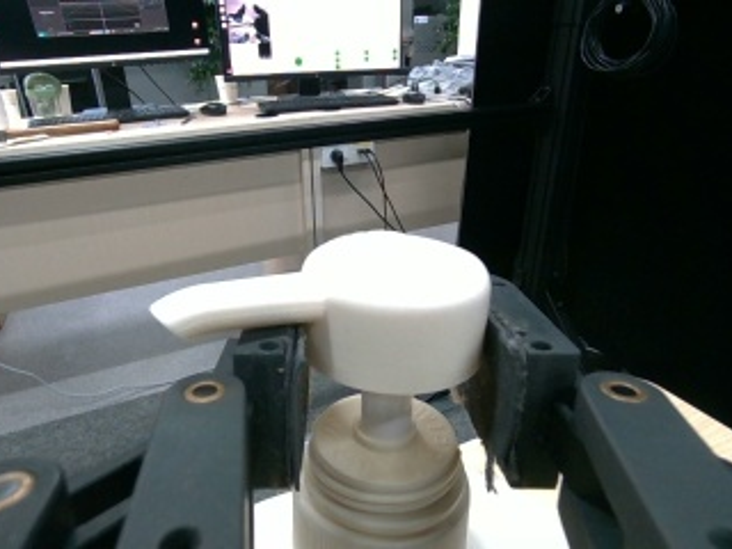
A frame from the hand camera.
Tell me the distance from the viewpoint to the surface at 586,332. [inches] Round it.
53 inches
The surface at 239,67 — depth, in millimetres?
1548 millimetres
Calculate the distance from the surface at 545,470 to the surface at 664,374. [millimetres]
1303 millimetres
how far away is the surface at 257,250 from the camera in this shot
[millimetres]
1529 millimetres
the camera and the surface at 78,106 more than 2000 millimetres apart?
no
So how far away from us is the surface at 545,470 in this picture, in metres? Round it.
0.08 metres
